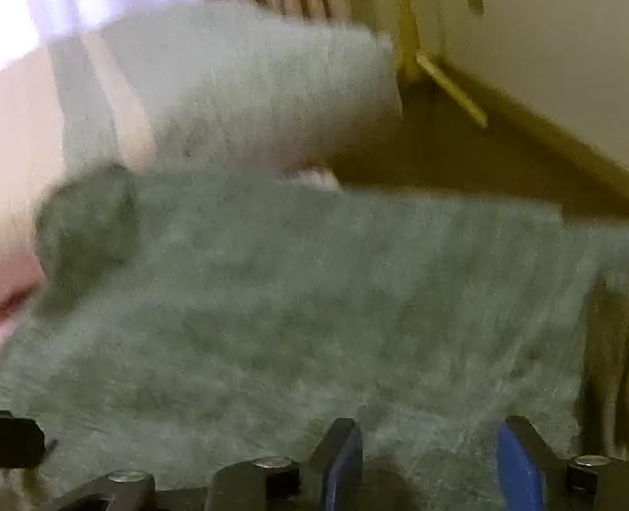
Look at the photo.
From the viewpoint of this photo, point [26, 249] is 67.0 cm away.
The distance between the lens and point [461, 280] is 21.5 cm.
The distance between the lens and point [540, 10] is 156.0 cm.
By my estimate, point [13, 487] is 22.7 cm from the camera.
From the camera's viewpoint, the closer of point [51, 320] and point [595, 15] is point [51, 320].
The direct distance between point [13, 487] and point [26, 249] works out to 49.4 cm.
